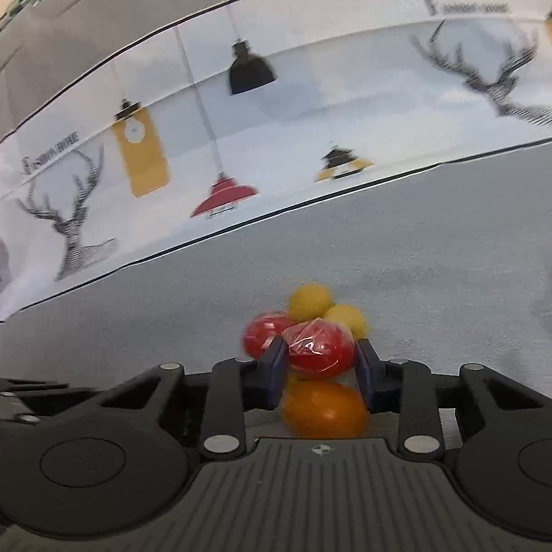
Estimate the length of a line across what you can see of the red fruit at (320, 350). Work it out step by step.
Physical size: about 2.5 cm
Opposite edges: (313, 320), (327, 378)
Apparent size = sqrt((327 - 313)^2 + (378 - 320)^2) = 60 px
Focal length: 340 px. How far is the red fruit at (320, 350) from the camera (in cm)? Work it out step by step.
Depth = focal length * physical size / apparent size = 340 * 2.5 / 60 = 14.2 cm
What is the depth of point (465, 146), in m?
0.32
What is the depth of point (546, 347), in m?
0.15
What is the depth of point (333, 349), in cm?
13.1
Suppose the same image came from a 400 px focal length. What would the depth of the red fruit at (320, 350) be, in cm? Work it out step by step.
Depth = focal length * physical size / apparent size = 400 * 2.5 / 60 = 16.7 cm
